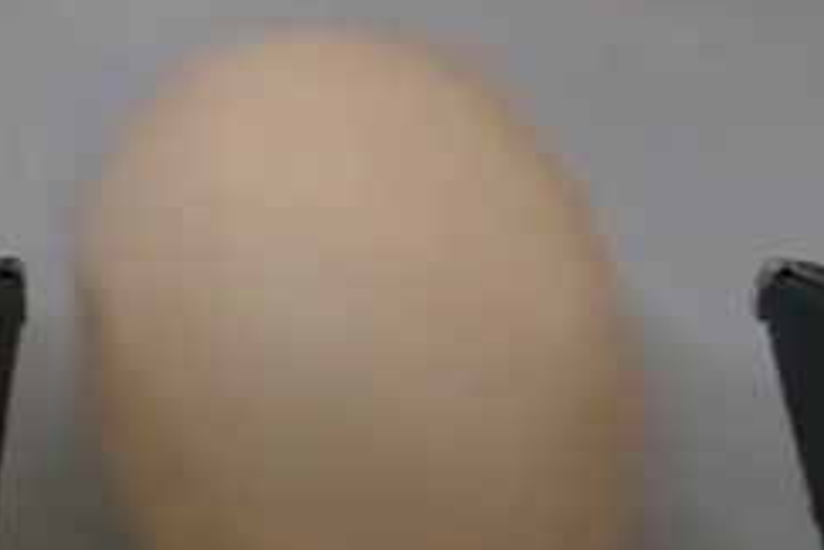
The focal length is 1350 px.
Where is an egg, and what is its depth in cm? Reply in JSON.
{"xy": [367, 385], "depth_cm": 8.5}
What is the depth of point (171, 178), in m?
0.094
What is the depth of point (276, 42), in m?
0.099
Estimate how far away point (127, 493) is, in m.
0.098
